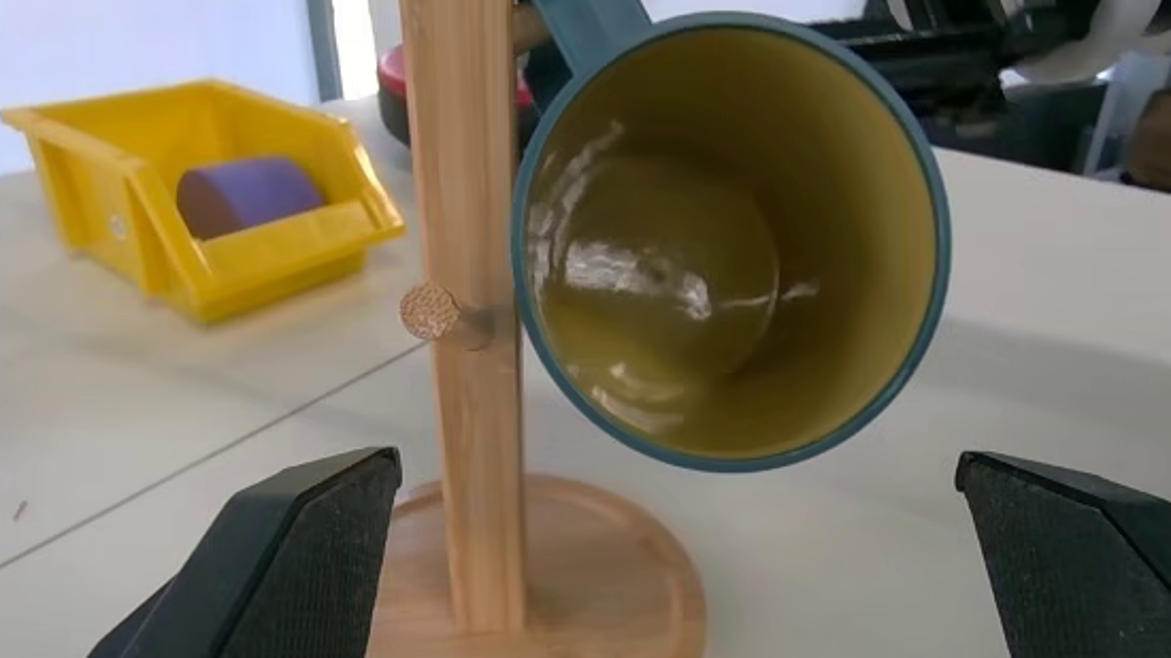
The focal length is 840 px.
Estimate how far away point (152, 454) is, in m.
0.324
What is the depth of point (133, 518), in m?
0.295
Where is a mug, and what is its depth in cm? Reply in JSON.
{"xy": [733, 248], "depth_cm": 19.1}
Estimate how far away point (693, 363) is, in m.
0.187
